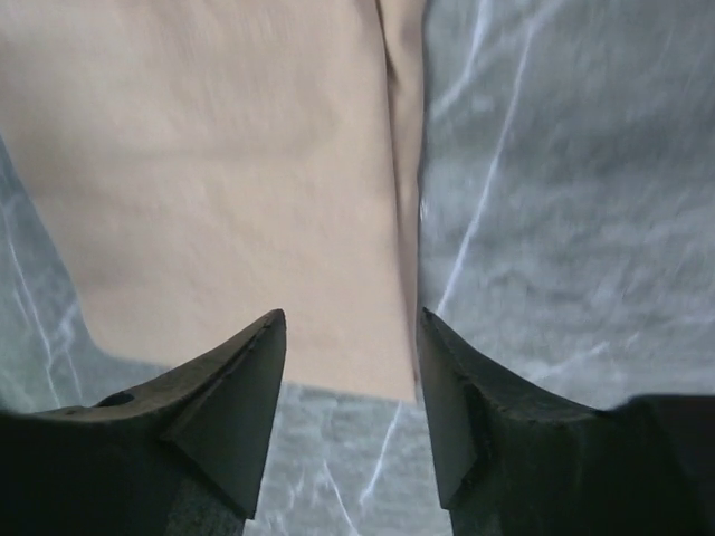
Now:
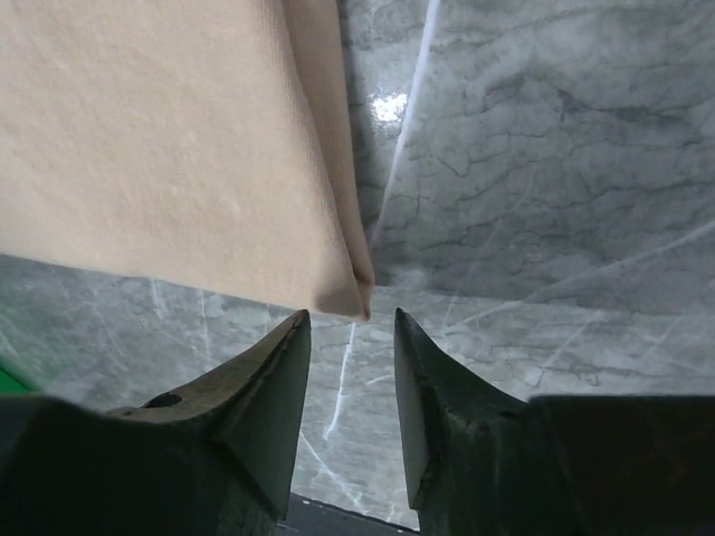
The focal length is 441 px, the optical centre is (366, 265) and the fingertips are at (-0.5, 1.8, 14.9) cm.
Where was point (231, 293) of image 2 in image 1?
[309, 382]
